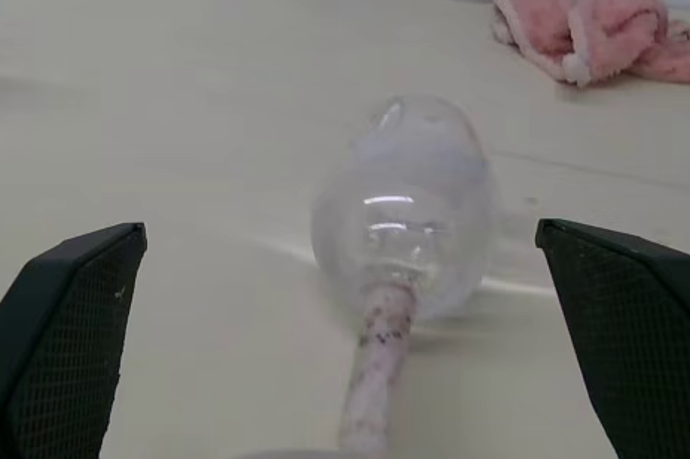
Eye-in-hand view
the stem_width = 0.013 m
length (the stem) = 0.055 m
